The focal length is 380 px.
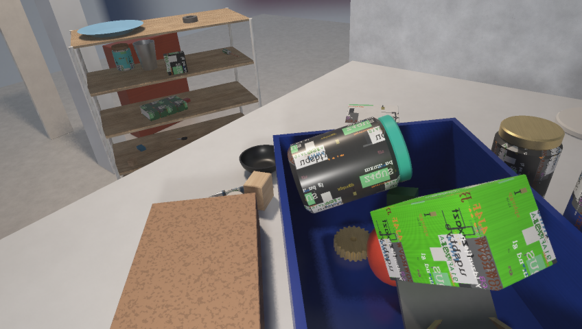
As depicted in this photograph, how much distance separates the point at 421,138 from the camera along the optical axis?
53.8 centimetres

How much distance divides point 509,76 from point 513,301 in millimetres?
676

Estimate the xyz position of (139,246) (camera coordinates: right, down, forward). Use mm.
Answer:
(-176, 95, 438)

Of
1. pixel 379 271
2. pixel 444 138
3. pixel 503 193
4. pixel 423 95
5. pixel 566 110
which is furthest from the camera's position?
pixel 423 95

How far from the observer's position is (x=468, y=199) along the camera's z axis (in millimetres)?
271

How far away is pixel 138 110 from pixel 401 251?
5.336 feet

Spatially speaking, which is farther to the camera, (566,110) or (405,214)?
(566,110)

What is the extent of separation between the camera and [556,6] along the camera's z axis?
791mm

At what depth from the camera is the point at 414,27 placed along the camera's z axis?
100.0 cm

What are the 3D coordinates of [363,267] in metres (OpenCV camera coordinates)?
(0.089, 0.127, 0.464)

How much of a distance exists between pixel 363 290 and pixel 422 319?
0.083 m

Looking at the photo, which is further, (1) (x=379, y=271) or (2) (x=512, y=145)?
(2) (x=512, y=145)

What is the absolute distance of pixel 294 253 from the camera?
0.331 m

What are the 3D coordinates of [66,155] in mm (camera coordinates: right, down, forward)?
(-1514, -63, 2544)

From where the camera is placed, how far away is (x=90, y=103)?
1422 millimetres

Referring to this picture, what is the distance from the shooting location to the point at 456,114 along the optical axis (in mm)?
809

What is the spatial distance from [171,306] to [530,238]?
0.317 m

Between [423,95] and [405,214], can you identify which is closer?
[405,214]

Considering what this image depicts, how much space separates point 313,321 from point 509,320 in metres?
0.204

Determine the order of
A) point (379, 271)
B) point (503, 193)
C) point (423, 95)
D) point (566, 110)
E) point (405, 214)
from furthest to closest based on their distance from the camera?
point (423, 95) > point (566, 110) > point (379, 271) > point (405, 214) > point (503, 193)

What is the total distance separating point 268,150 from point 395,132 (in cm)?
31.5

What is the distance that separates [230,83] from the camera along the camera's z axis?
1.948m

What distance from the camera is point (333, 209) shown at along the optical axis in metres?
0.561
